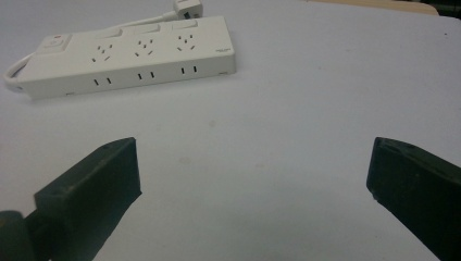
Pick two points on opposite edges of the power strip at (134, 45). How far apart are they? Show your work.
Physical size ≈ 25.1 cm
Edges: (17, 62), (228, 33)
Size in the image = √((228 − 17)² + (62 − 33)²) = 213 px
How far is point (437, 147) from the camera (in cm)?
18.4
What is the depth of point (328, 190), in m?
0.165
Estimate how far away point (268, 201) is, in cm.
16.1
